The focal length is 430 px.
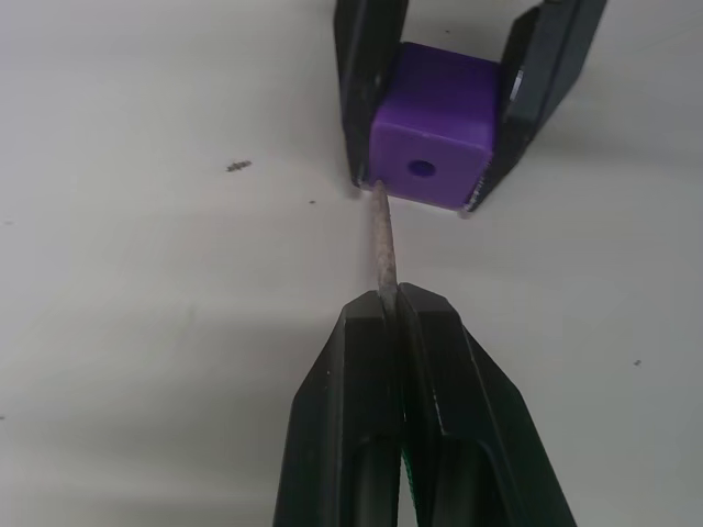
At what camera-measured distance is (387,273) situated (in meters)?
0.11

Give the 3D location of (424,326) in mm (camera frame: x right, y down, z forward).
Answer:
(12, 11, 72)

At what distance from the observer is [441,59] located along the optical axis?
105 millimetres

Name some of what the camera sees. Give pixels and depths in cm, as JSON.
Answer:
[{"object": "cube", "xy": [431, 123], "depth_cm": 9.9}]

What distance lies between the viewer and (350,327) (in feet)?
0.24

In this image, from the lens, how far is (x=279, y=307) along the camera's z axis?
11.1 centimetres

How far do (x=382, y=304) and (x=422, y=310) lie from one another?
0.038 feet

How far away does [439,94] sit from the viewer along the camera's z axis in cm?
10.1

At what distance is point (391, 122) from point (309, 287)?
46mm

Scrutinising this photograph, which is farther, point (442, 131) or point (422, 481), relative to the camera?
point (442, 131)

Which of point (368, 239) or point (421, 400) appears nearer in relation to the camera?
point (421, 400)

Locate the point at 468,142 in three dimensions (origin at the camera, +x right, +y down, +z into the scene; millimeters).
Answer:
(26, -27, 98)

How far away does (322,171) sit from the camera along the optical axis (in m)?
0.12

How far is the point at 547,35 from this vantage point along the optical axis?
0.289ft

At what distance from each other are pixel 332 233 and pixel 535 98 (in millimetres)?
59

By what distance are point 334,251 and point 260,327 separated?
2.8cm

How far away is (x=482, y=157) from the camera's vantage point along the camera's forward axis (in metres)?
0.10
